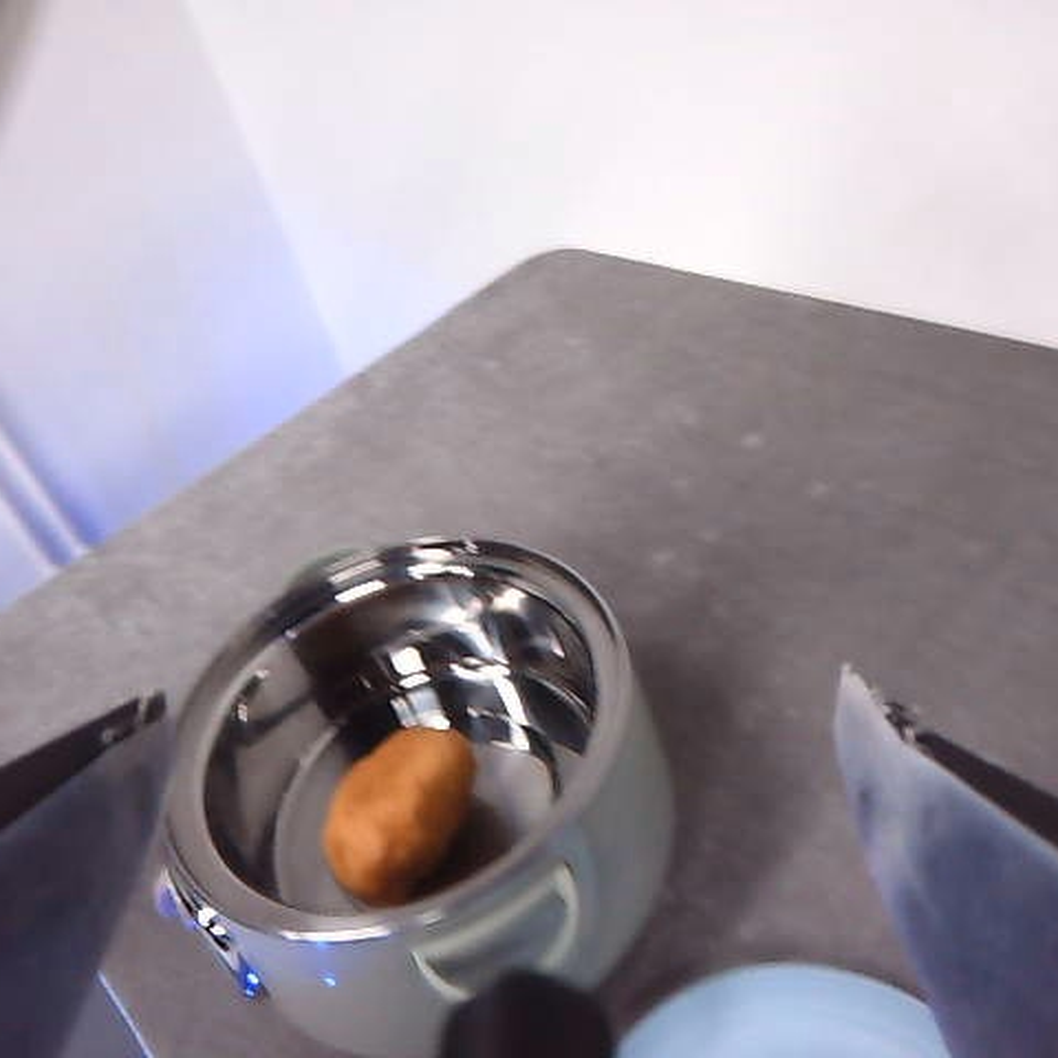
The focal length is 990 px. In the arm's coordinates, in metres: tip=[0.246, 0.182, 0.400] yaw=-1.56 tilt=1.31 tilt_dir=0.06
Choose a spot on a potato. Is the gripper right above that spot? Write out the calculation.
Potato: pixel (400, 814)
Going straight down, the gripper lands at: (579, 979)
Offset right in the picture: about -0.105 m
Offset up in the picture: about 0.209 m
Picture right, in the arm's axes = (cos(yaw), sin(yaw)) = (cos(-1.56), sin(-1.56)) = (0.011, -1.000)
Picture up, in the arm's axes = (-sin(yaw), cos(yaw)) = (1.000, 0.011)
Move = offset right * picture right + offset up * picture up = -0.105 * (0.011, -1.000) + 0.209 * (1.000, 0.011) = (0.208, 0.107) m
Goal = tip + move = (0.246, 0.182) + (0.208, 0.107) = (0.454, 0.289) m
Length of the move = sqrt(0.208^2 + 0.107^2) = 0.234 m
Lined up (within 0.02 m)? 0.234 >= 0.02, so no
